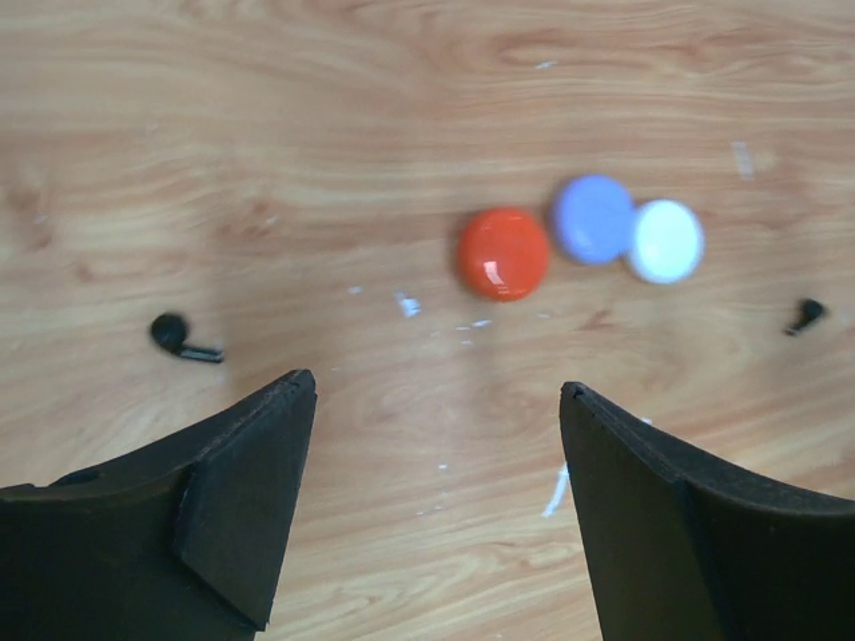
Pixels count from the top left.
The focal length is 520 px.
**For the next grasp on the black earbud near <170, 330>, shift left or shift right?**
Left

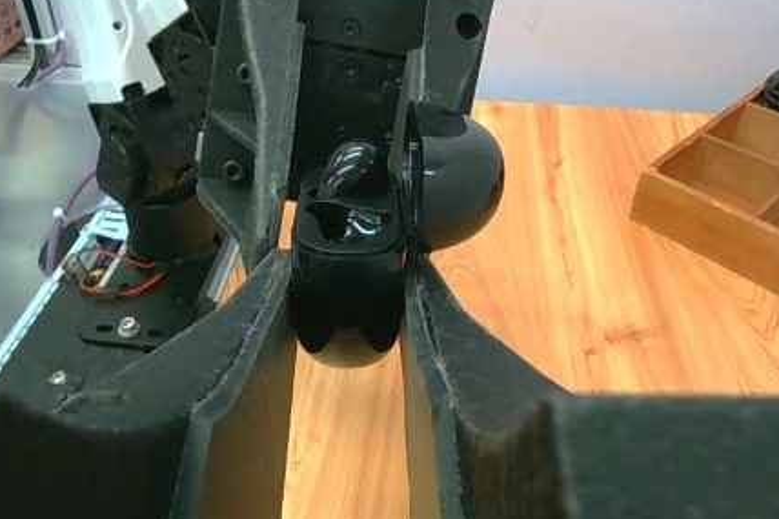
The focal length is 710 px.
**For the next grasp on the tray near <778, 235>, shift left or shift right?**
Right

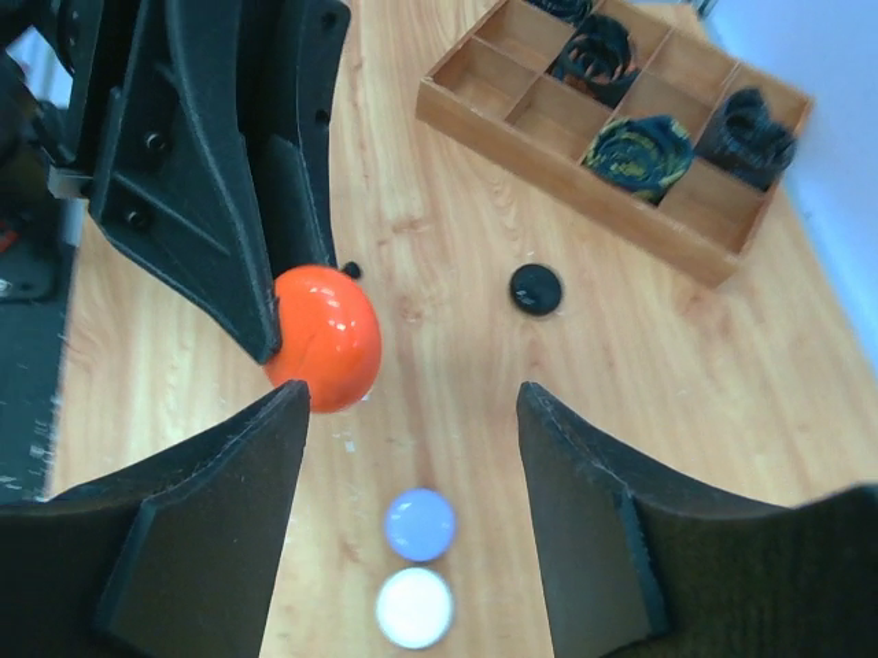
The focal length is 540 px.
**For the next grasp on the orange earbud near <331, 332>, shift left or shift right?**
Left

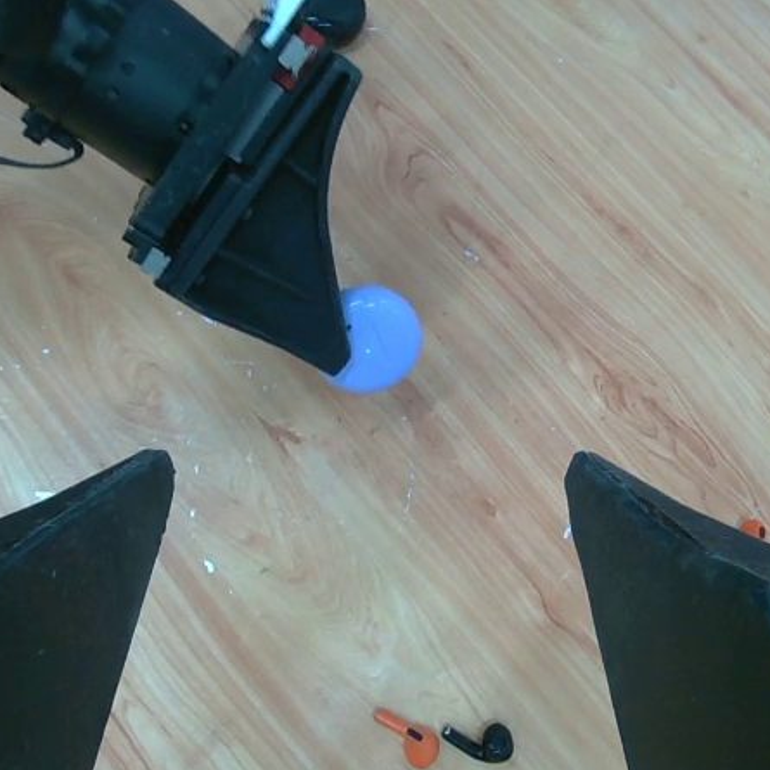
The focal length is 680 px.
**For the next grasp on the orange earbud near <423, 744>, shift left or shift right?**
Right

